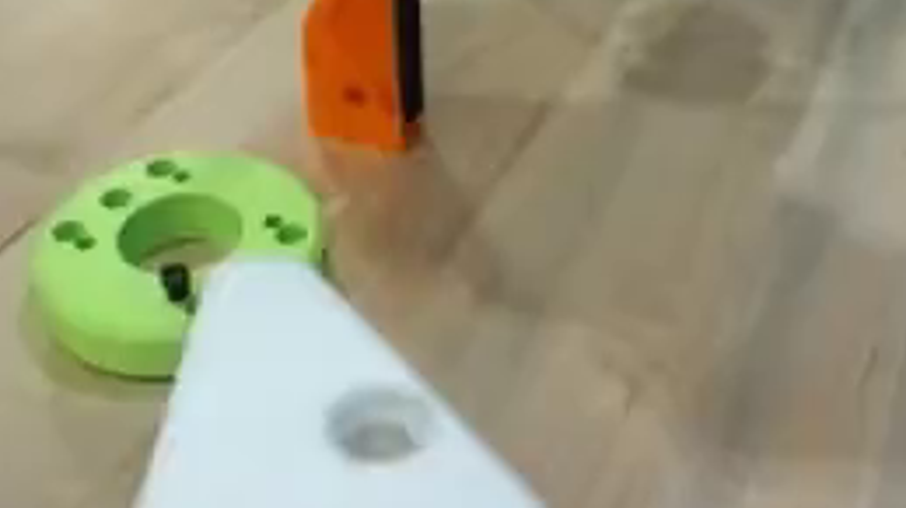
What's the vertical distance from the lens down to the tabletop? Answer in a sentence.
It's 28.4 cm up.
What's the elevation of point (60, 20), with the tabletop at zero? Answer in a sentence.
It's 0.0 cm up.
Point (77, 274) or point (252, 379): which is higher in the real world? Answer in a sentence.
Point (252, 379) is higher.
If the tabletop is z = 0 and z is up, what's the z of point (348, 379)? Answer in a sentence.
Its height is 20.3 cm.
